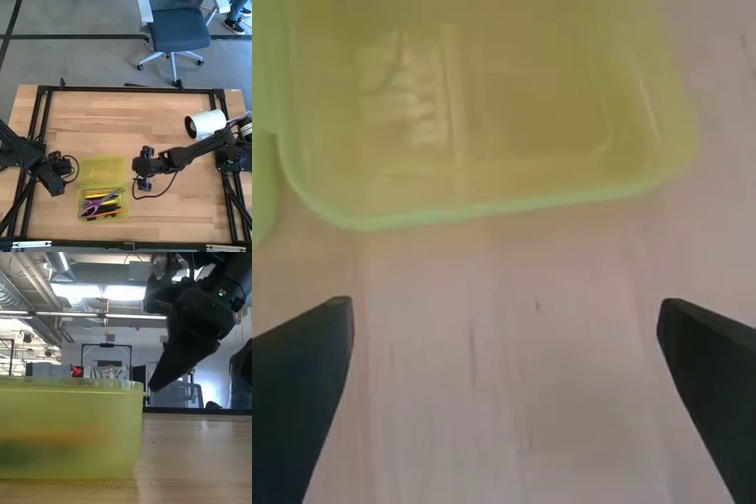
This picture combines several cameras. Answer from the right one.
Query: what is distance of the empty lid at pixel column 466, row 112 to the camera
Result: 17.4 cm
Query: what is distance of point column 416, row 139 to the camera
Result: 16.9 cm
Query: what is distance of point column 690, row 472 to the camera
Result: 15.1 cm
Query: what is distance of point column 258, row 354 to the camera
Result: 7.4 cm
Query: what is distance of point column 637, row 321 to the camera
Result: 16.1 cm
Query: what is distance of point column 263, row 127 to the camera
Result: 16.4 cm
